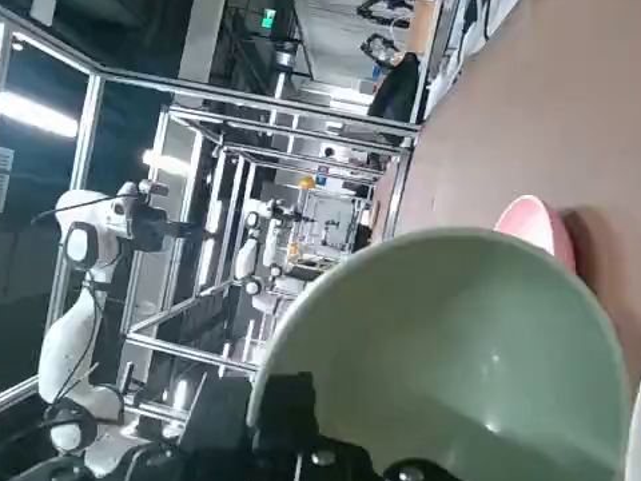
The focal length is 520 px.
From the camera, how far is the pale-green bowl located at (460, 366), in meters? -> Approximately 0.178 meters.
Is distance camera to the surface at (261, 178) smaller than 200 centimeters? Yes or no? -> no
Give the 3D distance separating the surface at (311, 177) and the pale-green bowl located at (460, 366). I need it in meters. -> Just about 4.542 meters.
